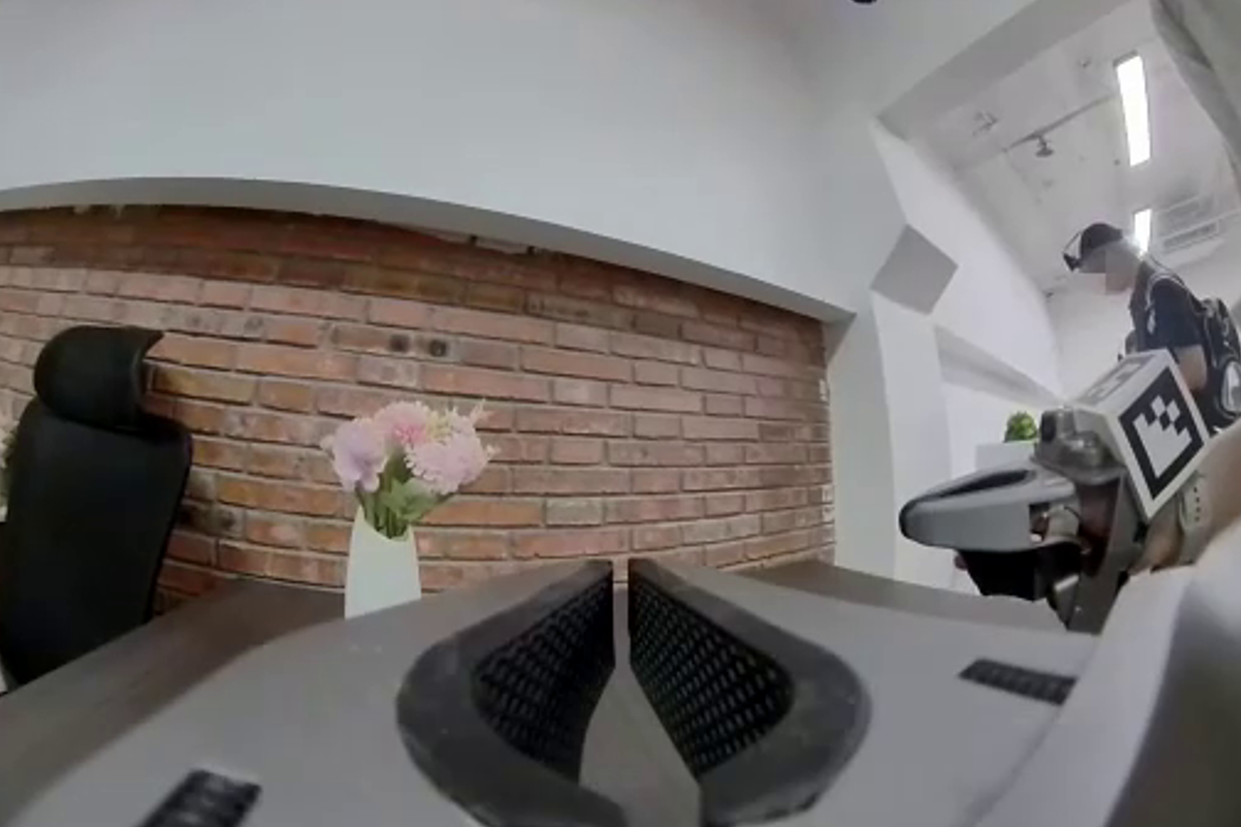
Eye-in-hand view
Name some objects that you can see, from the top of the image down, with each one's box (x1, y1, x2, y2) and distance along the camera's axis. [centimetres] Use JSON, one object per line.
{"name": "pink flower bouquet", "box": [323, 401, 495, 539], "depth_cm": 26.9}
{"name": "white vase", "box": [345, 509, 421, 618], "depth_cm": 28.5}

